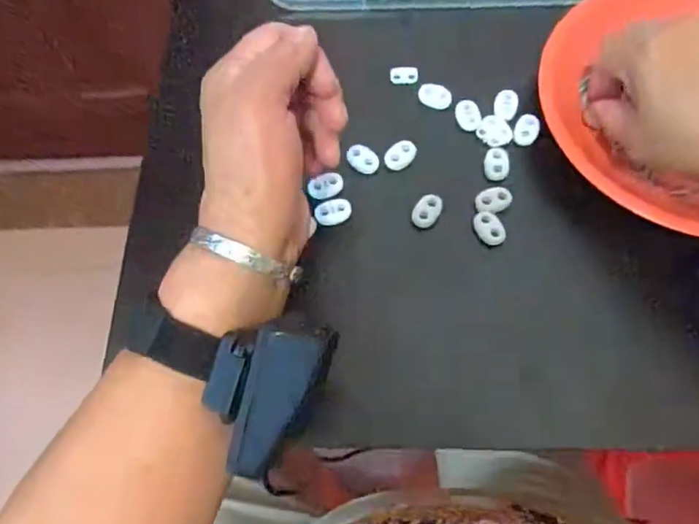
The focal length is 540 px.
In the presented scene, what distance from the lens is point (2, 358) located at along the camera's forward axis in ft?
4.980

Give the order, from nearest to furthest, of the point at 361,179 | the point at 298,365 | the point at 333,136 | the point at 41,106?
the point at 298,365, the point at 333,136, the point at 361,179, the point at 41,106

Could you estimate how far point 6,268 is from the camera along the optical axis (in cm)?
155.0

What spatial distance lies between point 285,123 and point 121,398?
0.140m

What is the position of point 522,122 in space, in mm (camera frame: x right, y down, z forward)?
(113, -91, 350)

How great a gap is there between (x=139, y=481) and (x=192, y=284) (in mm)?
91

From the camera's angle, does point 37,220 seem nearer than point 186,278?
No

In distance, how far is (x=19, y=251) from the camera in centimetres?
153.3

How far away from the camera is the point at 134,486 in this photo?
0.239m

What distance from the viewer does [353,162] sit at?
342 mm

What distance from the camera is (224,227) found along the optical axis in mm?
239

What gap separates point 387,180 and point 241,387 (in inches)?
6.80

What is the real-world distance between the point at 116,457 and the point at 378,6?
338 millimetres

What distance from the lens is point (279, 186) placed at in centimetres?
23.6

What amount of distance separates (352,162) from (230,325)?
0.149m

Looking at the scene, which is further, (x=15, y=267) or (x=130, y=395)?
(x=15, y=267)

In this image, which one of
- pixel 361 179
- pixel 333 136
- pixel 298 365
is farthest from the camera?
pixel 361 179

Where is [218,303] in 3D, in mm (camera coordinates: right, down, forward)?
(-58, 18, 236)

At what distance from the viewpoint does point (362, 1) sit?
15.35 inches

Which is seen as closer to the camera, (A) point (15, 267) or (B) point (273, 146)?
(B) point (273, 146)

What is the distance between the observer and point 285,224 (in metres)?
0.246

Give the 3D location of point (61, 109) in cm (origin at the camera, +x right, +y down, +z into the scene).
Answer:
(-84.1, -44.7, 157.1)

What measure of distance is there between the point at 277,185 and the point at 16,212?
158.5cm
